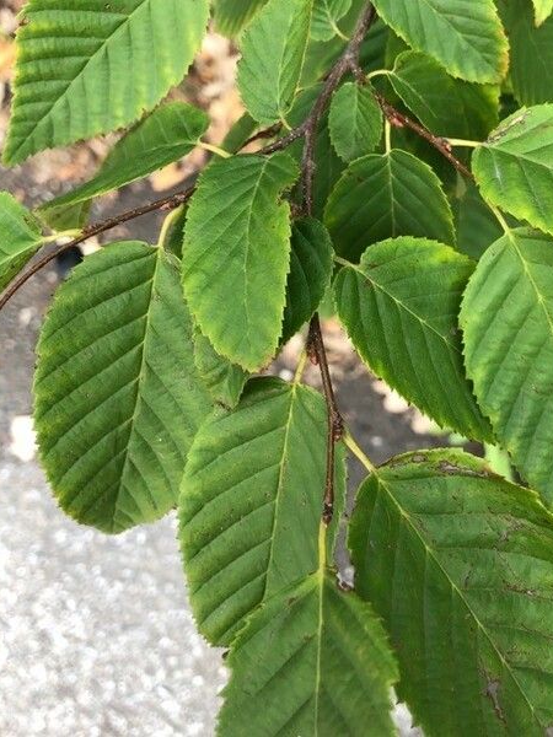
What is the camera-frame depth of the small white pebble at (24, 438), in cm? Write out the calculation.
Edge pixels: (23, 415), (23, 462)
Physical size across the view ≈ 3.1 cm
Size in the image = 462 - 415 = 47 px
Focal length ≈ 1150 px
Depth = focal length · physical size / size in the image = 1150 · 3.1 / 47 = 75.9 cm
